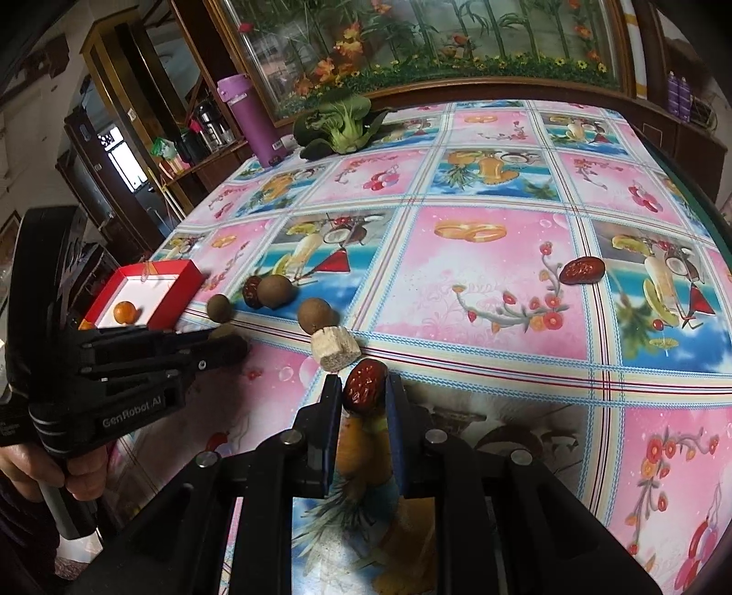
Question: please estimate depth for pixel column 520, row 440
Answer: 3.8 inches

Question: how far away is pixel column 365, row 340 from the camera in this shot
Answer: 6.1 inches

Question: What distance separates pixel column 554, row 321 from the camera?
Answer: 4.9 inches

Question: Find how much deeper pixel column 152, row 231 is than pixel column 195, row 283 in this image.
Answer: 100.1 inches

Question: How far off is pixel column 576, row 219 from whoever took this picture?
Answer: 6.3 inches

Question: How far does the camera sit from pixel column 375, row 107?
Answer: 39.0 inches

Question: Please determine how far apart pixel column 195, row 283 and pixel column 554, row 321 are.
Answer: 12.1 inches

